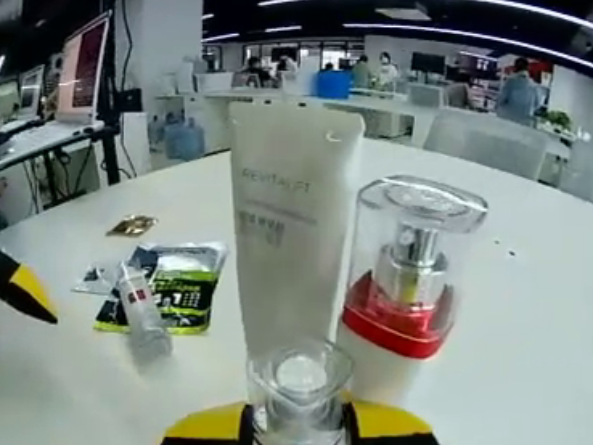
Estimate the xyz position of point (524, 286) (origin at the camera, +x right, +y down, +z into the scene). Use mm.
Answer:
(272, 70, 331)

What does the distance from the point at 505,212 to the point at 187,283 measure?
0.550 meters

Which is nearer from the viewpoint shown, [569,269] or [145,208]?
[569,269]

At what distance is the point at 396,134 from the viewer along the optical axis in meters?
4.450

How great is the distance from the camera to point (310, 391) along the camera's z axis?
87mm

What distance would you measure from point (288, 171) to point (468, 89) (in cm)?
442.4

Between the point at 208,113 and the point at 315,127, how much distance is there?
3.799 meters

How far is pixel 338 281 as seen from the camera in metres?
0.126

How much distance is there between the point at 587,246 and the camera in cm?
43.4

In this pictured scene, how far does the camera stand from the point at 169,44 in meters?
3.967

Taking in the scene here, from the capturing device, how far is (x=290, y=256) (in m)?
0.126

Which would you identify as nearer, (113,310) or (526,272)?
(113,310)

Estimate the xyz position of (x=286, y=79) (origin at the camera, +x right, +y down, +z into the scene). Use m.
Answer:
(-0.090, -1.315, 2.906)

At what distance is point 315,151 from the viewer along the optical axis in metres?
0.111

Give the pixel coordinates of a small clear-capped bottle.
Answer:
(301, 426)

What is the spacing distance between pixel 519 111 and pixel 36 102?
4.066 meters

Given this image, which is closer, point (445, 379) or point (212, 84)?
point (445, 379)

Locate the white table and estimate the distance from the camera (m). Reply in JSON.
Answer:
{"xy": [561, 354], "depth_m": 0.228}

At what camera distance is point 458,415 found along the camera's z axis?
0.619ft
